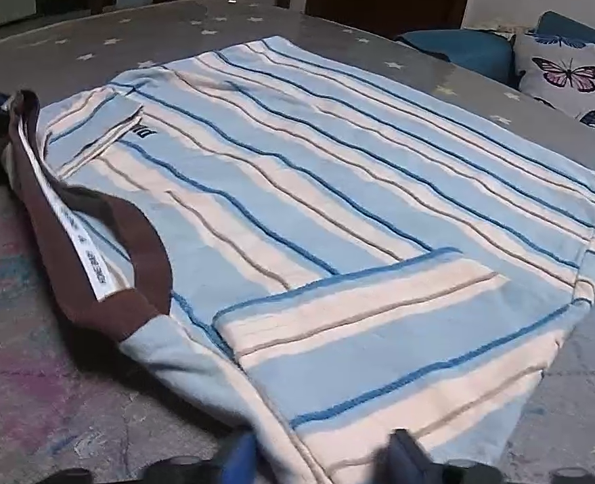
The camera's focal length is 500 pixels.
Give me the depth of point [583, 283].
Approximately 25.5 cm.
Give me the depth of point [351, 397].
Approximately 17.5 cm.
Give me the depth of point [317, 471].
Approximately 14.8 cm.
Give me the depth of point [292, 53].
Approximately 52.5 cm.
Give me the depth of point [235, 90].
Approximately 42.1 cm.
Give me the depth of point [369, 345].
Approximately 19.8 cm.
